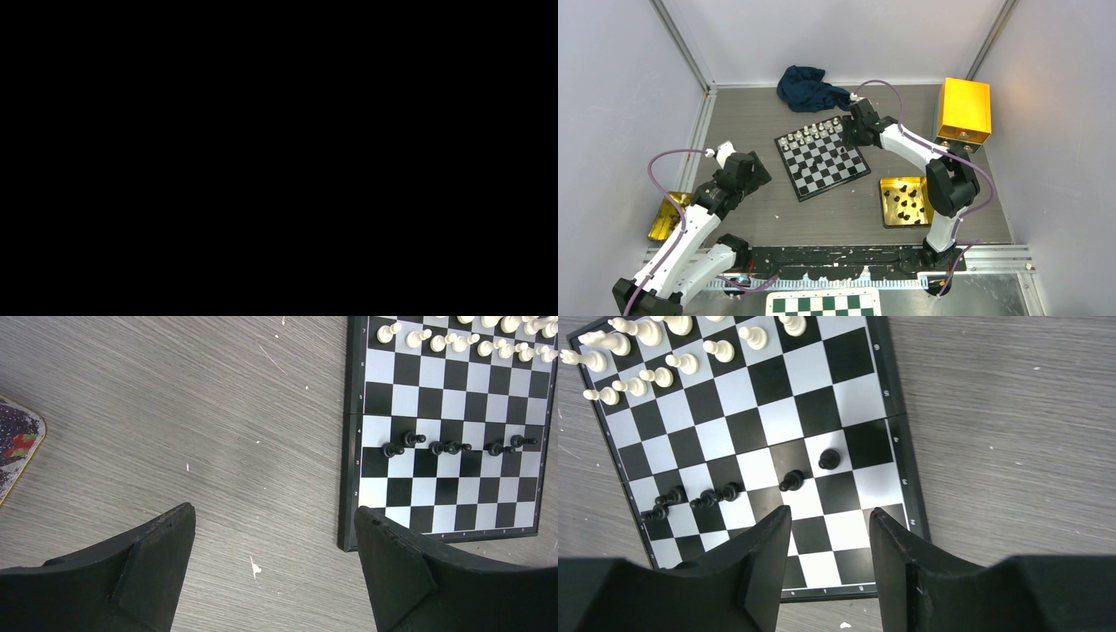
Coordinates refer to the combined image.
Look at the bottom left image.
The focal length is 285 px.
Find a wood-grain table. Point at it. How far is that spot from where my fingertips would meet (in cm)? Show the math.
Where the fingertips would meet: at (273, 510), depth: about 14.9 cm
Wood-grain table: at (164, 415), depth: about 25.1 cm
Ahead = object depth - fingertip depth = 25.1 - 14.9 = 10.2 cm
Right of the fingertips: about -9.8 cm
Down from the fingertips: about -7.2 cm
Straight-line distance = sqrt(ahead^2 + right^2 + down^2) = sqrt(10.2^2 + (-9.8)^2 + (-7.2)^2) = 15.9 cm
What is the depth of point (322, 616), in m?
0.31
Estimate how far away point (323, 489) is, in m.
0.30
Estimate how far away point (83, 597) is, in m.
0.06
